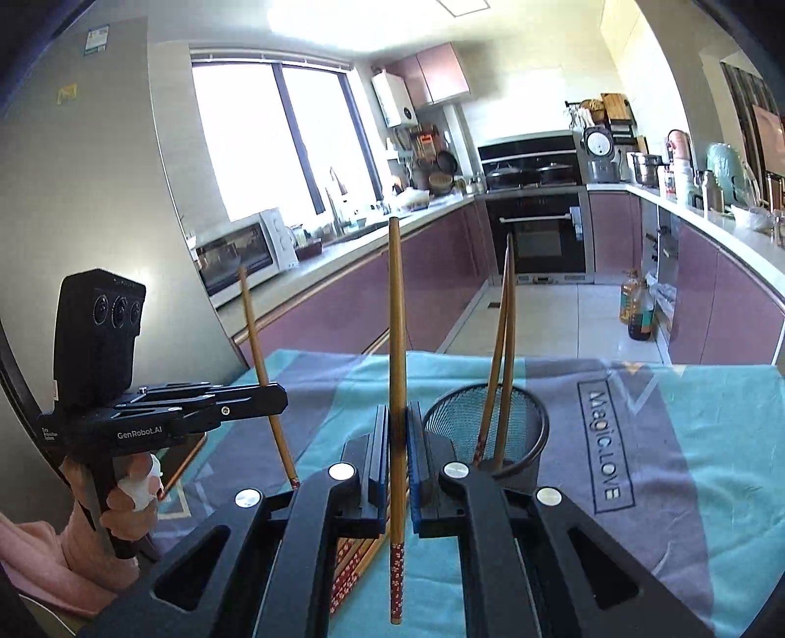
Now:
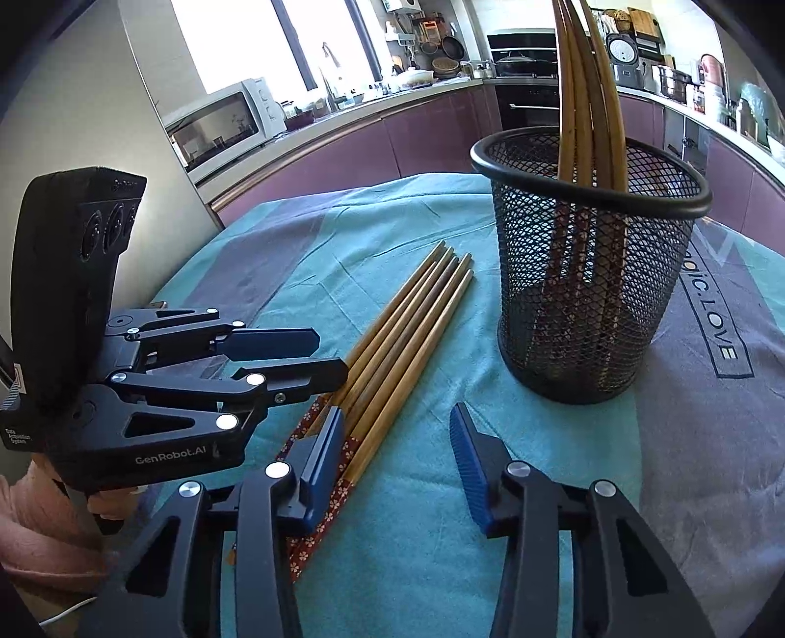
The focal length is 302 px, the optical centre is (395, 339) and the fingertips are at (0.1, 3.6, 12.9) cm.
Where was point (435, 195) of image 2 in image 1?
[419, 379]
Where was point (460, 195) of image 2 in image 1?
[435, 381]
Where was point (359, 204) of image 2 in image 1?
[363, 381]
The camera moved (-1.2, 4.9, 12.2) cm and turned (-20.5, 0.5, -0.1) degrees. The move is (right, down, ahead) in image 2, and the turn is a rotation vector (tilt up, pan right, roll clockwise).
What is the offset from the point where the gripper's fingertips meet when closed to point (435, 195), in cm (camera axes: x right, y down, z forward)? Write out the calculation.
In image 1: (419, 379)
Lens distortion: too large to triangulate
Estimated depth ≈ 26.0 cm
Right of the camera ≈ 3.8 cm
Down from the camera ≈ -13.7 cm
Offset = (right, down, depth) - fingertips = (3.8, -13.7, 26.0) - (0.1, 3.6, 12.9) = (3.7, -17.3, 13.1) cm
Between the fingers? no
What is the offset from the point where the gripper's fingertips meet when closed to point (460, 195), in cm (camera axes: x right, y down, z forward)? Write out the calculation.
In image 1: (435, 381)
Lens distortion: too large to triangulate
Estimated depth ≈ 24.8 cm
Right of the camera ≈ 5.9 cm
Down from the camera ≈ -13.1 cm
Offset = (right, down, depth) - fingertips = (5.9, -13.1, 24.8) - (0.1, 3.6, 12.9) = (5.8, -16.7, 11.9) cm
Between the fingers? no
